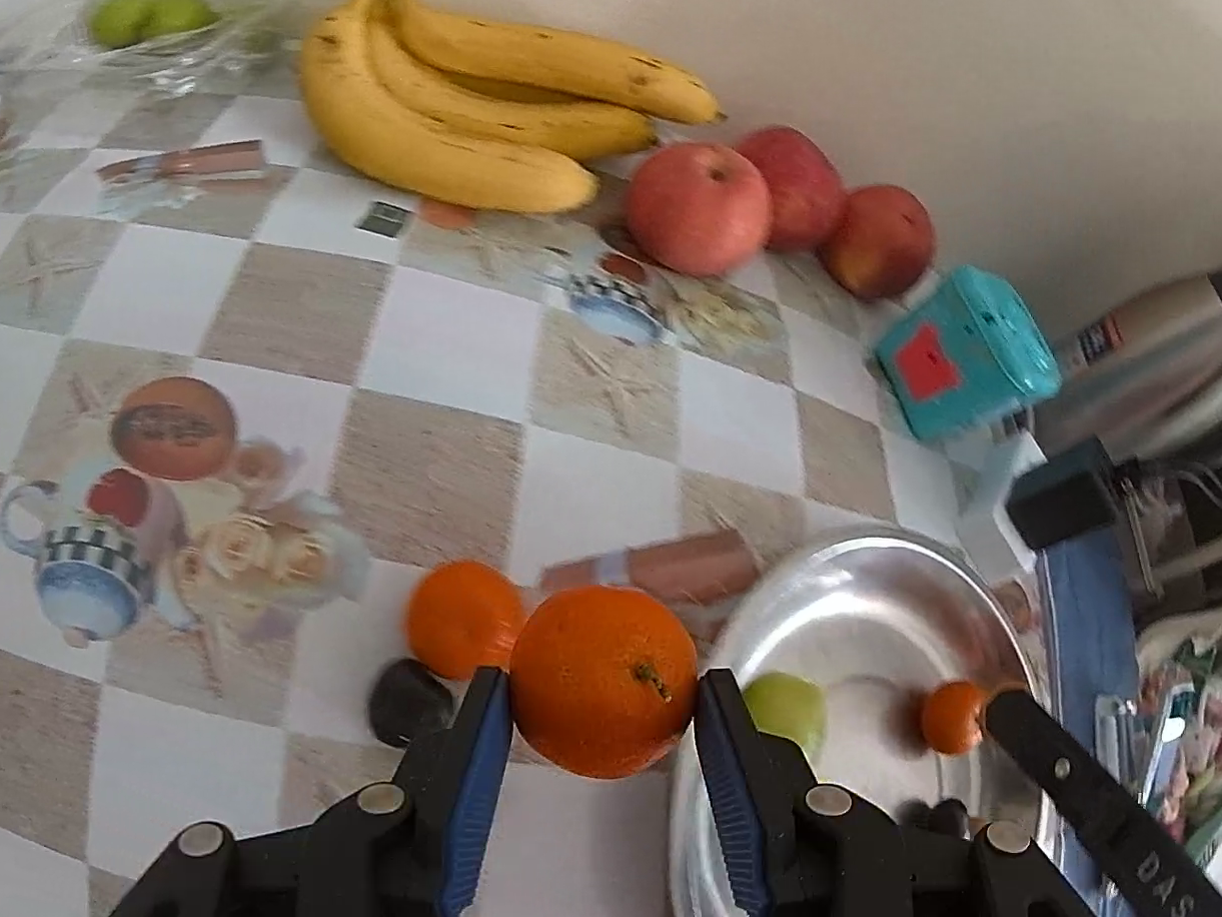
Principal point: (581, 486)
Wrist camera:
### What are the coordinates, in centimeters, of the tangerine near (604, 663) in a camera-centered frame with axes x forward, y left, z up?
[11.1, -0.2, -2.6]

